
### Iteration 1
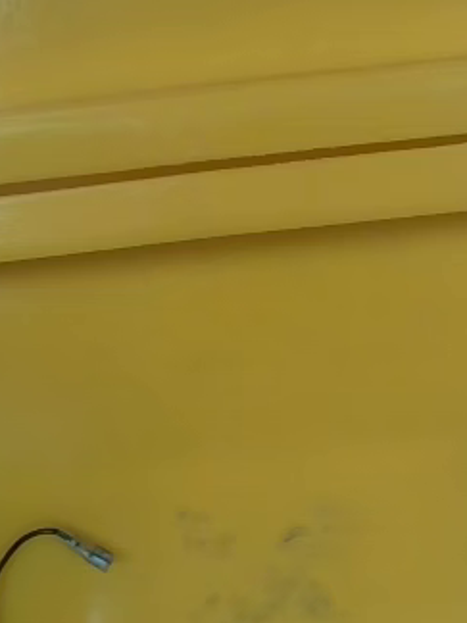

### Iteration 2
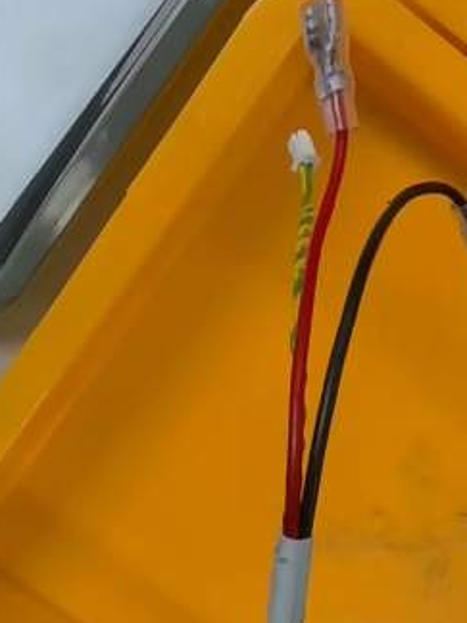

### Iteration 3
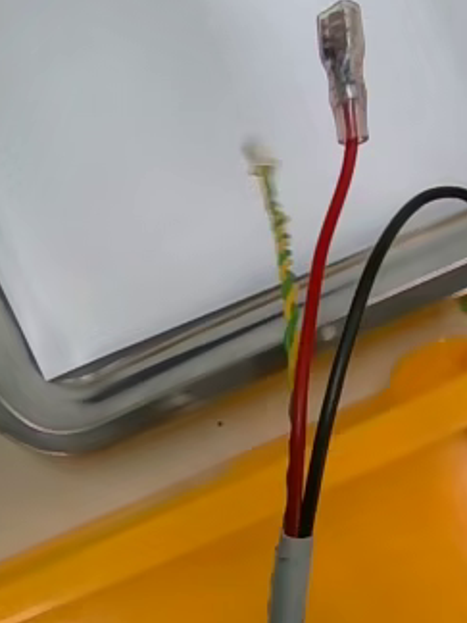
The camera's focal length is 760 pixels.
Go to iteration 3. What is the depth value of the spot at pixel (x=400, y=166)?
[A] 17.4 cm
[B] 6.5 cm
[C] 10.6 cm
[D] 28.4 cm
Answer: [D] 28.4 cm
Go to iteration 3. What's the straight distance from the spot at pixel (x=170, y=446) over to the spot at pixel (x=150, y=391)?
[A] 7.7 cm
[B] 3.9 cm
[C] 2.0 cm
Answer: [B] 3.9 cm
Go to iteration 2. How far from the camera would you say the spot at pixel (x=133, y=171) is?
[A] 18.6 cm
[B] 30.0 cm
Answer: [B] 30.0 cm
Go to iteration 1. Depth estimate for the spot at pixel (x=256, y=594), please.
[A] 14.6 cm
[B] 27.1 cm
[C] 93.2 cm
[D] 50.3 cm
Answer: [B] 27.1 cm
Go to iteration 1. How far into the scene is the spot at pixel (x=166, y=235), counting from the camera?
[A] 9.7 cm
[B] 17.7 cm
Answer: [B] 17.7 cm
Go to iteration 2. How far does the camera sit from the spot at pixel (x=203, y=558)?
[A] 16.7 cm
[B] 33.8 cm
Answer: [B] 33.8 cm
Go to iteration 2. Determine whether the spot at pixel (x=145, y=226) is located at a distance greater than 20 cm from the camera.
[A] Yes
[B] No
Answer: [A] Yes
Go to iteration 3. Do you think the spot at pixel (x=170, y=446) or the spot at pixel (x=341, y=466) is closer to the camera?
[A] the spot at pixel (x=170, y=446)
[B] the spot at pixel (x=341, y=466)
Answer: [B] the spot at pixel (x=341, y=466)
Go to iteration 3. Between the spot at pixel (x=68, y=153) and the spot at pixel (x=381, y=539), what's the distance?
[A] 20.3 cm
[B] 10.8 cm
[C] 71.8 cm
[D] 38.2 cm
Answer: [A] 20.3 cm
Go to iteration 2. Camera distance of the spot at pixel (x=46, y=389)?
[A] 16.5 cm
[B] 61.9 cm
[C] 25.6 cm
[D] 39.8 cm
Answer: [C] 25.6 cm
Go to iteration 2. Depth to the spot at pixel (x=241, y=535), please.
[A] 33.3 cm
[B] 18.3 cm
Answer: [A] 33.3 cm
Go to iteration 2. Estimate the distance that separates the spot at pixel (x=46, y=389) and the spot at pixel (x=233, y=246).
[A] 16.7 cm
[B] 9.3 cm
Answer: [B] 9.3 cm
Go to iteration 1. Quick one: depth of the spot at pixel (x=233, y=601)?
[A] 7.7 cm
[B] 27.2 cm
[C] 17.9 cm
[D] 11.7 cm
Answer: [B] 27.2 cm
